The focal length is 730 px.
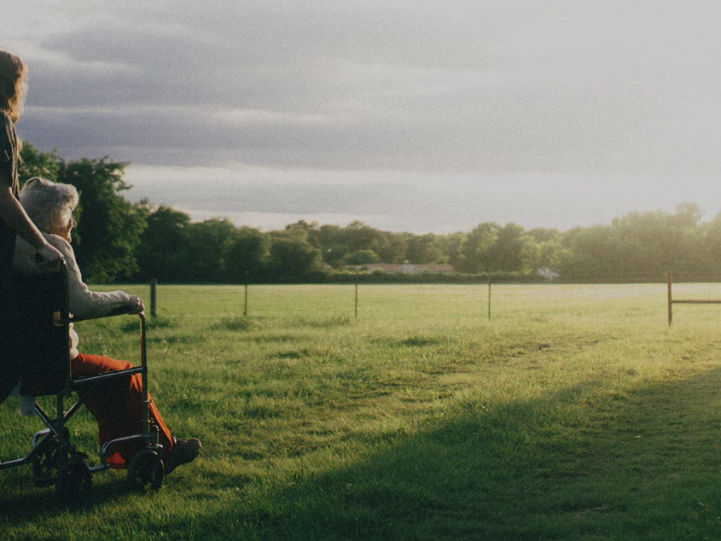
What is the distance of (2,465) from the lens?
384cm

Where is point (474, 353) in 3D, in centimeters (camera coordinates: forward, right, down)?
(1040, 164, 119)

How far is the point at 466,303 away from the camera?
3248cm

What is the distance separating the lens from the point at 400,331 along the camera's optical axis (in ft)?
42.9

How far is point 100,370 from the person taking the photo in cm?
412

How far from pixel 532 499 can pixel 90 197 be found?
46.9m

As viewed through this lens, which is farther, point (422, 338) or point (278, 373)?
point (422, 338)

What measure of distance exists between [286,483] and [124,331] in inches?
441

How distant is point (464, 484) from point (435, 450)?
69 cm

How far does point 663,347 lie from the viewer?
11.1m

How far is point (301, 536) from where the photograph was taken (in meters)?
3.33

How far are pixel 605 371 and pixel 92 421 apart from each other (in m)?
5.80

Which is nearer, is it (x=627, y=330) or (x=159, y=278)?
(x=627, y=330)

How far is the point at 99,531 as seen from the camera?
3367 millimetres

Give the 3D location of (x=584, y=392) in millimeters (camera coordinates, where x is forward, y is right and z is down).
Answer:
(7202, 2219, 1213)

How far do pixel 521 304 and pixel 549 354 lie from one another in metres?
19.2

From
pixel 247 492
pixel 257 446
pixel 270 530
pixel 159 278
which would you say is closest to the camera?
pixel 270 530

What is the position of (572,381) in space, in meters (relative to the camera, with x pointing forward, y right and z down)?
(7.99, 2.33, 1.21)

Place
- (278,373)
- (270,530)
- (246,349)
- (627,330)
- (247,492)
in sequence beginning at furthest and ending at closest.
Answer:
(627,330) > (246,349) > (278,373) > (247,492) > (270,530)

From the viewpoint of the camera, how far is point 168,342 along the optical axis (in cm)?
1201

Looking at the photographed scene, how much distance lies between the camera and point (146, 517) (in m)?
3.56

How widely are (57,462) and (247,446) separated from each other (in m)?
1.46
